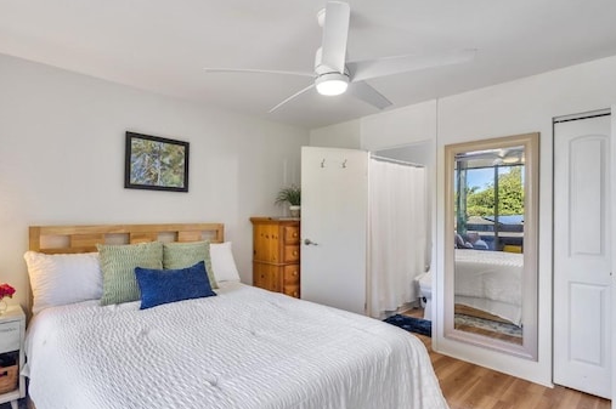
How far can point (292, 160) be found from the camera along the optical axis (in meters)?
4.32

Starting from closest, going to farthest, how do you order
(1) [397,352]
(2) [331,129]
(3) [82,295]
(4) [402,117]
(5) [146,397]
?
(5) [146,397] < (1) [397,352] < (3) [82,295] < (4) [402,117] < (2) [331,129]

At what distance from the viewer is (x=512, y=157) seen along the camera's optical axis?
304 centimetres

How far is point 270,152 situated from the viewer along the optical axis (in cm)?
406

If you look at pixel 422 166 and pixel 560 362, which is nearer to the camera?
pixel 560 362

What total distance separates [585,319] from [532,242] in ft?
2.12

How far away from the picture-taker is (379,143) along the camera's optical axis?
3884 mm

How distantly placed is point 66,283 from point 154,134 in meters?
1.51

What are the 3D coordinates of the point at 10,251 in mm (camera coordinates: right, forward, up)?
(-2134, 2236, -338)

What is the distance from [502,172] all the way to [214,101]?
8.89 feet

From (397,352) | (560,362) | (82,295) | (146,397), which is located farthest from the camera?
(560,362)

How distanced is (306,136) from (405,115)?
135 cm

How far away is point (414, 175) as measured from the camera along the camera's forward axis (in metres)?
4.73

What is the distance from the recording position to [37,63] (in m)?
2.40

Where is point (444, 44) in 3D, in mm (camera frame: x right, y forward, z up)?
(868, 2318, 1034)

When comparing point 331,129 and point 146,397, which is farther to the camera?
point 331,129

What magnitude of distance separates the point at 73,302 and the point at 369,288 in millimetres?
2860

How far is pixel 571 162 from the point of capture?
2.79 m

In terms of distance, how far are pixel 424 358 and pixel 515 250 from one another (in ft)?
5.67

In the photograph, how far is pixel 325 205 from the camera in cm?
372

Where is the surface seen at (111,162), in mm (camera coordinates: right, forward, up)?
(-1681, 2762, 362)

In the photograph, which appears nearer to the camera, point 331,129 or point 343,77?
point 343,77

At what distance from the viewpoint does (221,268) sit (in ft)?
9.80
